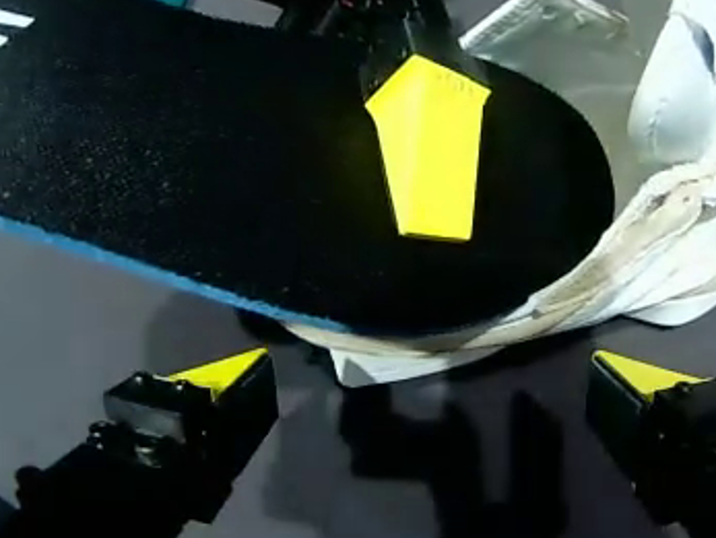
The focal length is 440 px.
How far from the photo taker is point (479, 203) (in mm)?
104

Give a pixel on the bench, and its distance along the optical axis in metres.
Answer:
(467, 534), 0.168 metres

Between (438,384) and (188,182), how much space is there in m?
0.150

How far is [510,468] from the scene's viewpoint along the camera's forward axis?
0.563ft

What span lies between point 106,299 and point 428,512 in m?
0.224

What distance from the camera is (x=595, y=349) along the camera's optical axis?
175mm

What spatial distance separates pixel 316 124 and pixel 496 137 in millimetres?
49

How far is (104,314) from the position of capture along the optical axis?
25.0 centimetres

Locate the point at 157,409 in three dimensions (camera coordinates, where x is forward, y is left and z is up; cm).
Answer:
(6.6, 3.4, -2.4)

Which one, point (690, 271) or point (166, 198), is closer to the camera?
point (166, 198)

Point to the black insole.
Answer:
(176,176)

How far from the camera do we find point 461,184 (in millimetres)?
95

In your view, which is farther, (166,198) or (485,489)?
(485,489)

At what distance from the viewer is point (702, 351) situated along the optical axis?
6.21 inches

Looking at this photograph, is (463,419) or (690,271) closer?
(690,271)

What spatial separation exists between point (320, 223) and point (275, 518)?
0.176 meters

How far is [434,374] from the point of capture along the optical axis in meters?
0.192

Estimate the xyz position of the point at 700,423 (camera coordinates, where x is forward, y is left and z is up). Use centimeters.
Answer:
(5.7, -5.8, -3.1)

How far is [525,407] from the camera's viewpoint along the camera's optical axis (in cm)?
17.7
